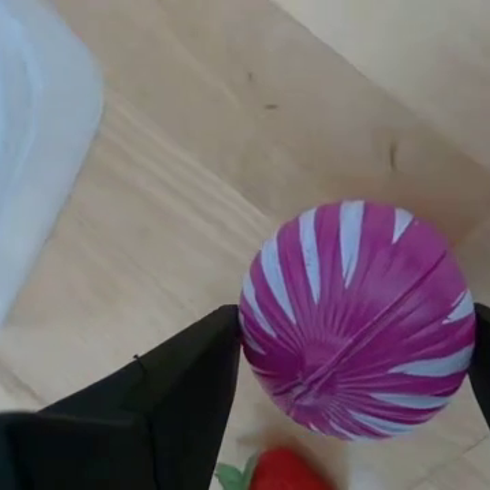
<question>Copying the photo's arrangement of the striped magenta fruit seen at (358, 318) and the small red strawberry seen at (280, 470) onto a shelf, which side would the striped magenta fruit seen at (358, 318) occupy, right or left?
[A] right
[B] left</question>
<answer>[A] right</answer>
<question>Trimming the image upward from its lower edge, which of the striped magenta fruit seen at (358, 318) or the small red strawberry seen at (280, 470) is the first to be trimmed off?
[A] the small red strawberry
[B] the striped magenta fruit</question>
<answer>[A] the small red strawberry</answer>
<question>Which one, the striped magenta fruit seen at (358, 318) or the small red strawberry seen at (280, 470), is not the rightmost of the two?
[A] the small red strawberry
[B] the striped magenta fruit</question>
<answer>[A] the small red strawberry</answer>
